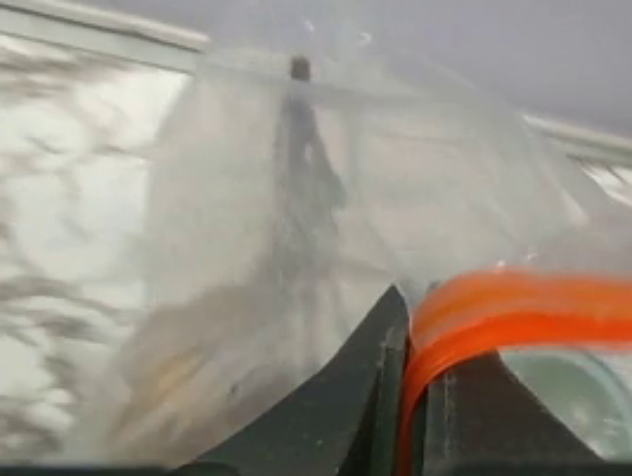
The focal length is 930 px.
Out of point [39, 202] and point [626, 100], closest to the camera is point [39, 202].
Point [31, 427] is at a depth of 604 millimeters.
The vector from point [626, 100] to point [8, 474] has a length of 852 millimeters.
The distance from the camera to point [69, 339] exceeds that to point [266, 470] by 554 millimeters.
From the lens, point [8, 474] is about 36 millimeters away.
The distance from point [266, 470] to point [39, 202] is 617 millimeters.
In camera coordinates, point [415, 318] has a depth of 125 millimeters.
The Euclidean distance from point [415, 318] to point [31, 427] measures 522 millimeters.
